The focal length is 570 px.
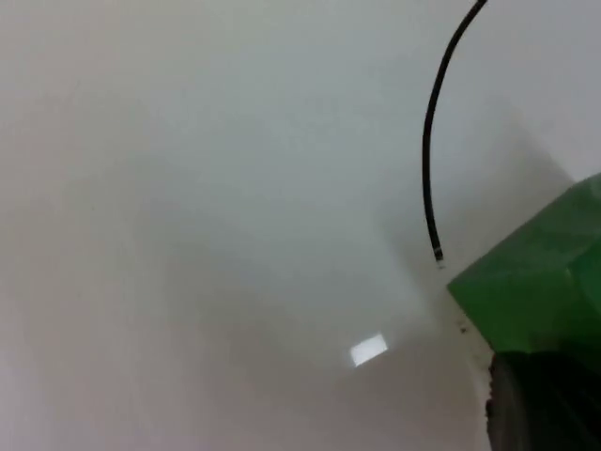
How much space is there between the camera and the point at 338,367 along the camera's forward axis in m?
0.147

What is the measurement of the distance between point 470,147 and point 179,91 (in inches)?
3.23

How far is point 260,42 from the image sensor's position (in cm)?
16.1

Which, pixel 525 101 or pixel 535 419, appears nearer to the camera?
pixel 535 419

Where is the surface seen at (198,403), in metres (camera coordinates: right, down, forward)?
(-0.026, 0.041, 0.141)

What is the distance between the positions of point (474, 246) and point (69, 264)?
0.346 ft

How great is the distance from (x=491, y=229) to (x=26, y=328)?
122 millimetres

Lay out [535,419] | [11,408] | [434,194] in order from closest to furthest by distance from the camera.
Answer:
1. [535,419]
2. [11,408]
3. [434,194]

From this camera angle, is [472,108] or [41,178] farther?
[472,108]

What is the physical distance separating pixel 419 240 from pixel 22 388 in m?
0.105

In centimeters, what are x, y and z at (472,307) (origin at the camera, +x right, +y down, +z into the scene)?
(4.2, 1.8, 14.6)

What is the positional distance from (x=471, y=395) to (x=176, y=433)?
75mm

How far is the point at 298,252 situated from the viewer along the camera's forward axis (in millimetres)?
151

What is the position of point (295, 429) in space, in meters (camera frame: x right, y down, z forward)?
(-0.002, 0.048, 0.143)

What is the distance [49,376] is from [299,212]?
73 millimetres

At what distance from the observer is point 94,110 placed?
15.1cm

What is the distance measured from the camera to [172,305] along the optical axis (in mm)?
144

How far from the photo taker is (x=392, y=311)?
0.152m

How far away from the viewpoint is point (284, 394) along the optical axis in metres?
0.144

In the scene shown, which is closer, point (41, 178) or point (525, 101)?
point (41, 178)

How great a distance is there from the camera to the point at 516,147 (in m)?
0.166

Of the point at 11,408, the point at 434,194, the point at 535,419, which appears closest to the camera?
the point at 535,419

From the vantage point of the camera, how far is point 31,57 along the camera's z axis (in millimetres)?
152
